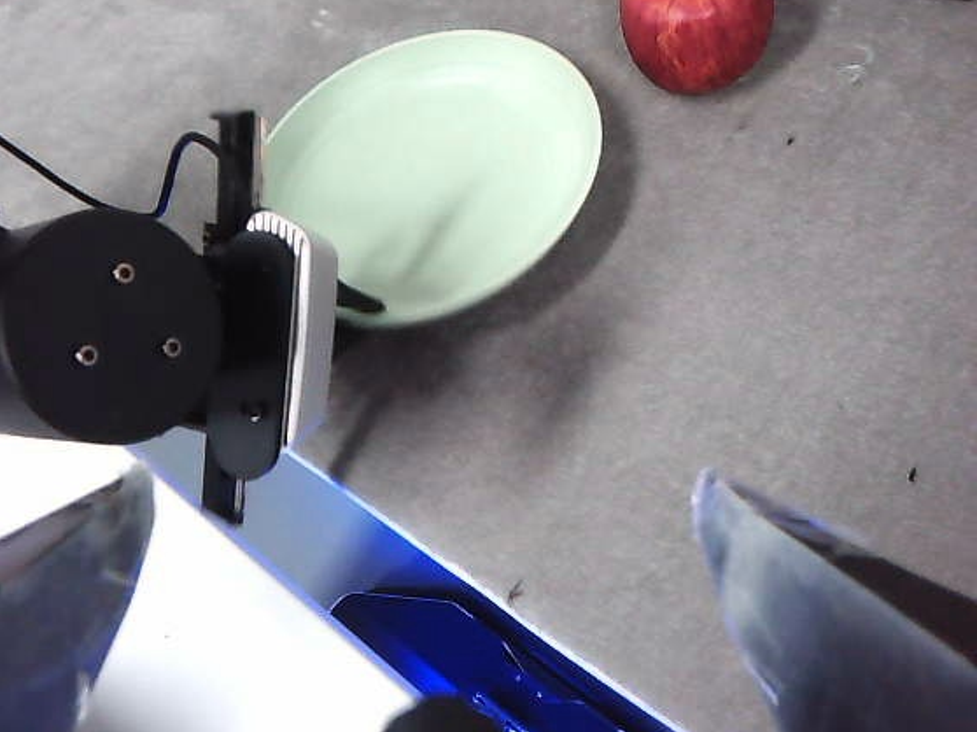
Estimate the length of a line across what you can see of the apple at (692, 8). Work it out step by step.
Physical span ≈ 7.0 cm
Endpoints: (618, 8), (774, 8)
Span in the image = 774 - 618 = 156 px
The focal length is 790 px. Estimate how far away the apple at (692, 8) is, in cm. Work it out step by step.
Distance from the camera = focal length * physical span / span in the image = 790 * 7.0 / 156 = 35.4 cm
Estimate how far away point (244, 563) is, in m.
0.385
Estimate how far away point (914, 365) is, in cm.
31.9
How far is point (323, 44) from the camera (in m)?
0.529
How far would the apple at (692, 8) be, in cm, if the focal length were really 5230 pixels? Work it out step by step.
Distance from the camera = focal length * physical span / span in the image = 5230 * 7.0 / 156 = 234.7 cm
